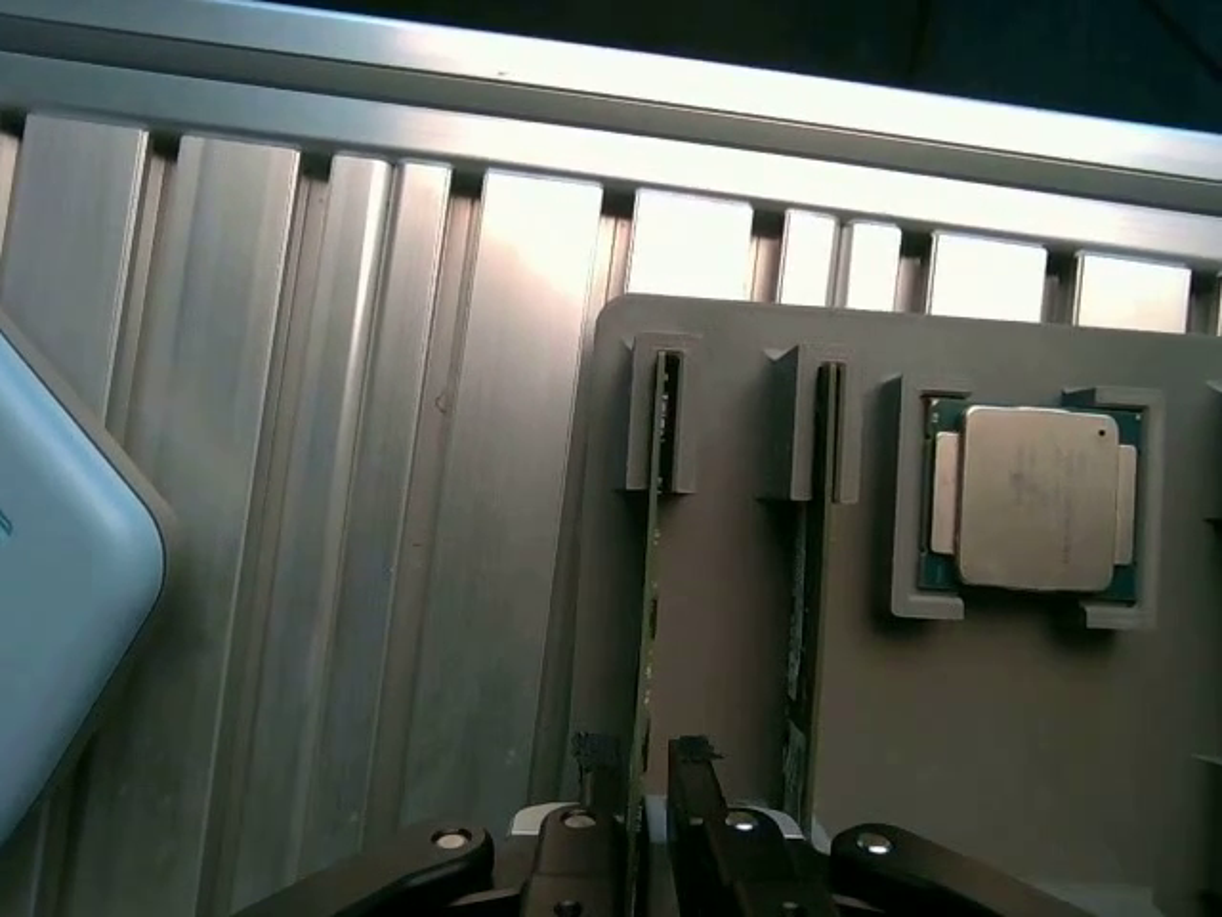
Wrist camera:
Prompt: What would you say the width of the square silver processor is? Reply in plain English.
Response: The square silver processor is roughly 38 millimeters across.

